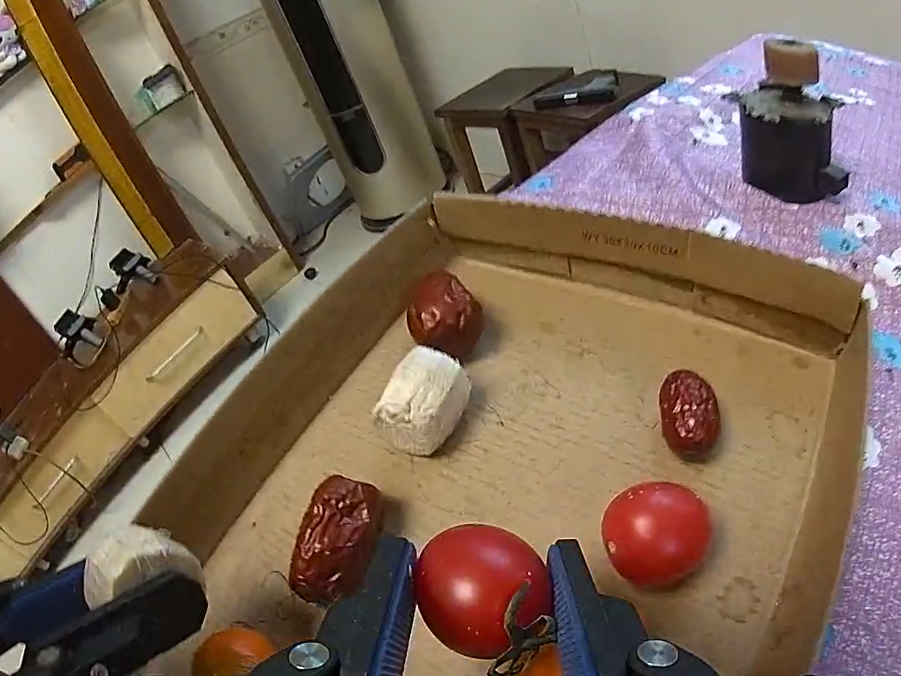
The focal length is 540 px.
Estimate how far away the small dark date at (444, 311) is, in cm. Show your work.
Physical span ≈ 3.2 cm
Endpoints: (410, 298), (482, 327)
Apparent span = sqrt((482 - 410)^2 + (327 - 298)^2) = 78 px
Distance = focal length * physical span / apparent span = 540 * 3.2 / 78 = 22.2 cm
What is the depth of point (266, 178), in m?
1.74
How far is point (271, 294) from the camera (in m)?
1.84
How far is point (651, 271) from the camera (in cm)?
21.1
